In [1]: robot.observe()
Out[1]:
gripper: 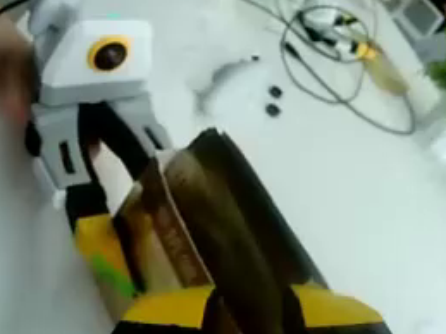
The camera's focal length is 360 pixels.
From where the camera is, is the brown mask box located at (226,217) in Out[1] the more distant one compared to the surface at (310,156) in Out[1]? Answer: No.
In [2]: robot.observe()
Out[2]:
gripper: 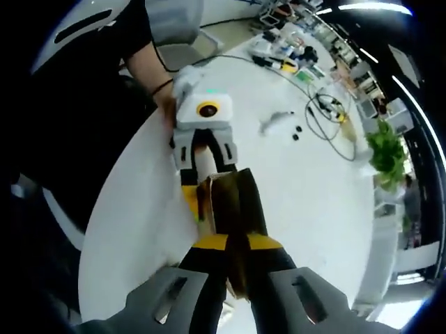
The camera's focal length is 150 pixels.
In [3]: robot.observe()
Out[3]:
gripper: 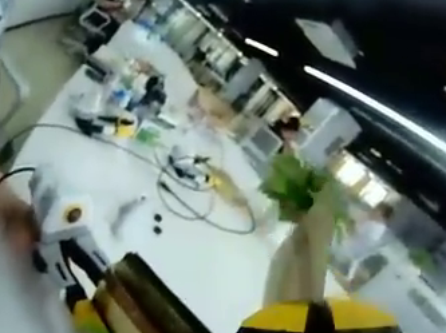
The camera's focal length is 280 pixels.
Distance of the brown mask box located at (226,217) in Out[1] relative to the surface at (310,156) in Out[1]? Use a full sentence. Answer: The segment joining the surface at (310,156) in Out[1] and the brown mask box located at (226,217) in Out[1] has a length of 37.5cm.
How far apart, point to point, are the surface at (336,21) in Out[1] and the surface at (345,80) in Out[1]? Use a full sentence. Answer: A string stretched from the surface at (336,21) in Out[1] to the surface at (345,80) in Out[1] would measure 20.2cm.
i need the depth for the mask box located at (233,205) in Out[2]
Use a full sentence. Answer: The range from the camera to the mask box located at (233,205) in Out[2] is 11.7cm.
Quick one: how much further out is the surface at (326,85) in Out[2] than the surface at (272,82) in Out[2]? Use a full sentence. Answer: Along the viewing axis, the surface at (326,85) in Out[2] lies beyond the surface at (272,82) in Out[2] by 26.9cm.
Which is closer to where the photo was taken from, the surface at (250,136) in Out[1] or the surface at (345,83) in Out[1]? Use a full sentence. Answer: Between the surface at (250,136) in Out[1] and the surface at (345,83) in Out[1], the lens is nearest to the surface at (250,136) in Out[1].
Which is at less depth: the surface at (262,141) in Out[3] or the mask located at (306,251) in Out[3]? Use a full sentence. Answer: Of the surface at (262,141) in Out[3] and the mask located at (306,251) in Out[3], the camera is closer to the mask located at (306,251) in Out[3].
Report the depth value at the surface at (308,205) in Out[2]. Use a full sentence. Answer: The camera is separated from the surface at (308,205) in Out[2] by 36.7cm.
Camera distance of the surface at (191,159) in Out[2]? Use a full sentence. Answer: The camera sees the surface at (191,159) in Out[2] at a depth of 19.2cm.
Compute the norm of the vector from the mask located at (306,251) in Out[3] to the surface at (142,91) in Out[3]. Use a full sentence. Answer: The distance of the mask located at (306,251) in Out[3] from the surface at (142,91) in Out[3] is about 97.6cm.
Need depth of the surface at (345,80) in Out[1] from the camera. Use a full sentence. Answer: The surface at (345,80) in Out[1] sits 72.4cm from the camera.
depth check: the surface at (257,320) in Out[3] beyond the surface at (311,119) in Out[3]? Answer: No.
